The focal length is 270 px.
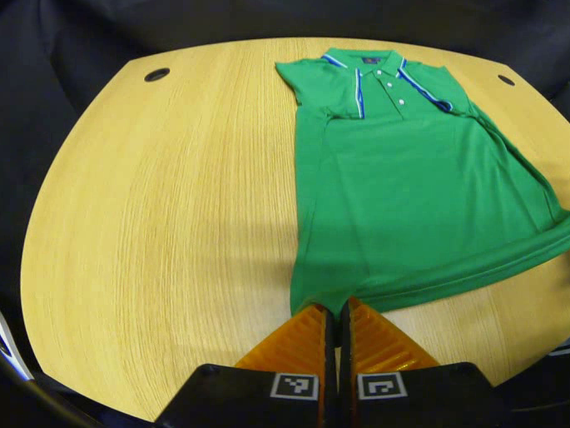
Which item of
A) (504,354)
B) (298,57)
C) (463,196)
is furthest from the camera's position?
(298,57)

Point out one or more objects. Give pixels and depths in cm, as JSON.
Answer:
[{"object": "collar", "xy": [365, 61], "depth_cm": 41.3}, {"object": "wooden table", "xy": [160, 208], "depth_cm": 25.3}]

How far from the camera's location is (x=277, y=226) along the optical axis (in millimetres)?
239

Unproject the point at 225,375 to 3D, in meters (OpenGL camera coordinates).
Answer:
(-0.024, -0.063, -0.074)

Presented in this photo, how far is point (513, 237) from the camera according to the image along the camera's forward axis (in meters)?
0.204

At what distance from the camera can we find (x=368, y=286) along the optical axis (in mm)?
199

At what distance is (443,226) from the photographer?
0.223m

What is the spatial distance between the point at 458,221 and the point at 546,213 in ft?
0.488

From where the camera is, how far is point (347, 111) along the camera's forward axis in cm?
31.1

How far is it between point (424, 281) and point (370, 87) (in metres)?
0.339

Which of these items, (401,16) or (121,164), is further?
(401,16)

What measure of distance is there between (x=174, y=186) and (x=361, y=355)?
0.819ft

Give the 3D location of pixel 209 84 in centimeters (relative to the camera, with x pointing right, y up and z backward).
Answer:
(-13.6, 23.4, -37.9)

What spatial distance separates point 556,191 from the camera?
0.233 meters

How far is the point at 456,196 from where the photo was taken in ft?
0.783

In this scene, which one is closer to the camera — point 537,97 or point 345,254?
point 345,254

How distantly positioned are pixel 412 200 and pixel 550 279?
20.3 cm

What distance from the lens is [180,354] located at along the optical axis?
0.597 ft
